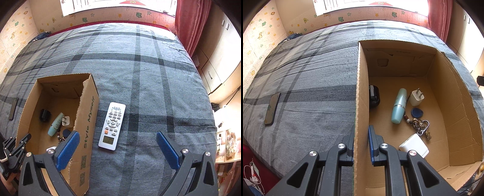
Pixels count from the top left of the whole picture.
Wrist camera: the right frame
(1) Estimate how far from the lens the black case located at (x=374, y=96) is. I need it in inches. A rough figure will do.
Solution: ~8 inches
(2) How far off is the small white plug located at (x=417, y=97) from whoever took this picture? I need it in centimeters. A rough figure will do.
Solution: ~18 centimeters
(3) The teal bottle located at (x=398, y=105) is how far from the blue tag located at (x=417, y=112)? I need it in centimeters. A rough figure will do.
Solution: ~6 centimeters
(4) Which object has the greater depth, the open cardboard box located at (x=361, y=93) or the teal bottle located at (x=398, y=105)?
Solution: The teal bottle
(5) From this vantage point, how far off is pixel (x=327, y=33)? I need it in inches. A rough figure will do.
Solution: ~21 inches
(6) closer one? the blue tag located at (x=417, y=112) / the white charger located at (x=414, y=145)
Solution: The white charger
